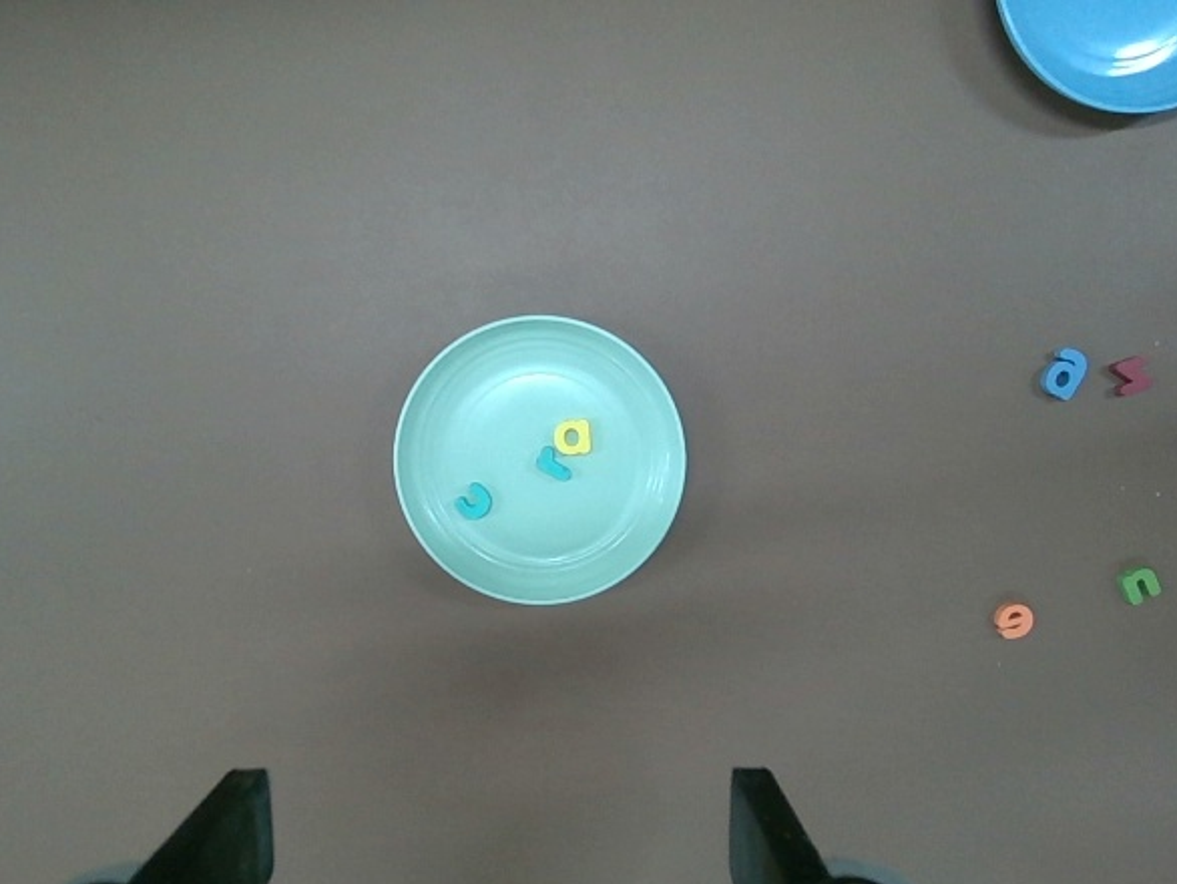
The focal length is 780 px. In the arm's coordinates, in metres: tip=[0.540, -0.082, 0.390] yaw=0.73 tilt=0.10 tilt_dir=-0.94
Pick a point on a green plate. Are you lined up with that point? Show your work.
Green plate: pixel (549, 541)
Where the gripper would land: (543, 478)
Gap right in the image ≈ 0.003 m
Gap up in the image ≈ -0.045 m
Image right, in the arm's axes = (cos(yaw), sin(yaw)) = (cos(0.73), sin(0.73)) = (0.745, 0.667)
Image up, in the arm's axes = (-sin(yaw), cos(yaw)) = (-0.667, 0.745)
Move = gap right * image right + gap up * image up = 0.003 * (0.745, 0.667) + (-0.045) * (-0.667, 0.745) = (0.032, -0.032) m
New position = tip + move = (0.540, -0.082) + (0.032, -0.032) = (0.572, -0.114) m
Length of the move = sqrt(0.032^2 + (-0.032)^2) = 0.045 m
Lined up (within 0.02 m)? 0.045 >= 0.02, so no
